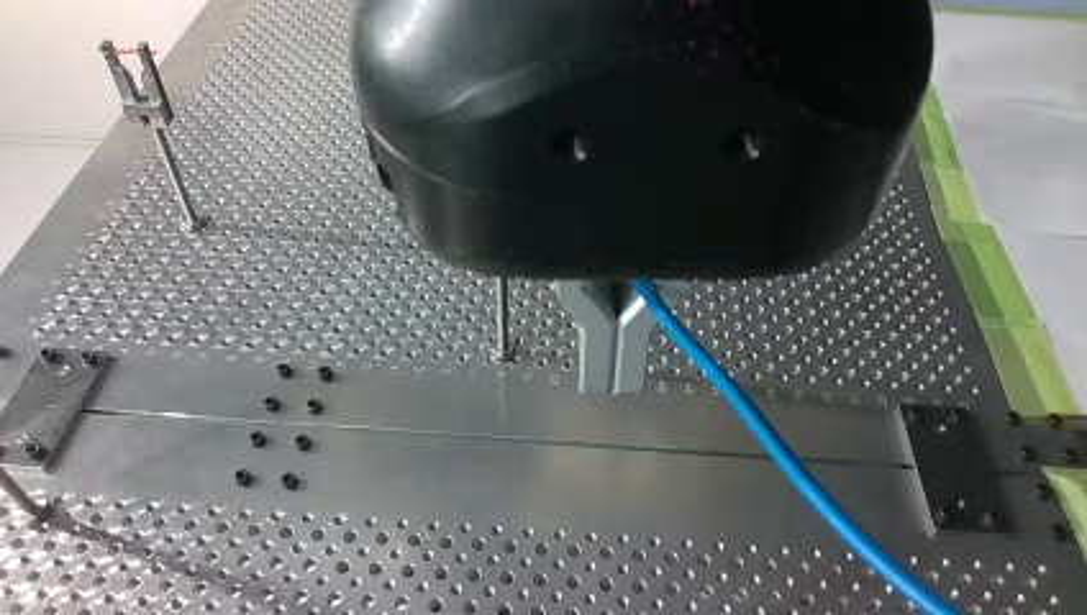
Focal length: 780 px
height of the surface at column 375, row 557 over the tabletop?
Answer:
roughly 0.000 metres
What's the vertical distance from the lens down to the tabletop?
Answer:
roughly 0.453 metres
